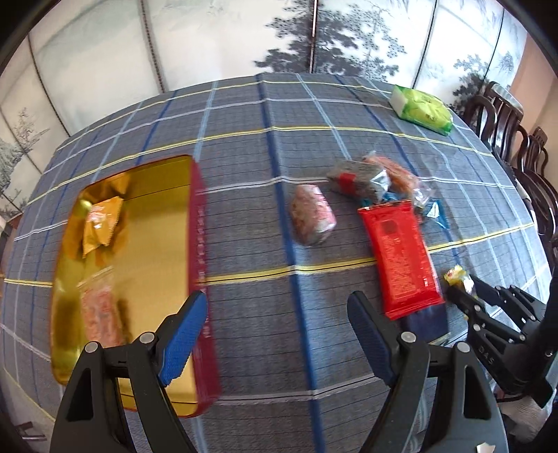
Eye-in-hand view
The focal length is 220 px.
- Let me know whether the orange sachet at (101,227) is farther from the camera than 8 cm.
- yes
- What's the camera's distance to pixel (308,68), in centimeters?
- 53.3 cm
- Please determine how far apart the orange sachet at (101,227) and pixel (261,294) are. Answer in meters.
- 0.198 m
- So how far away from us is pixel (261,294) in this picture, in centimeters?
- 18.3 cm
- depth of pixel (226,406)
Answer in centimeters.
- 13.4 cm
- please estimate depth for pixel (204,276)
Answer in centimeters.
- 17.9 cm
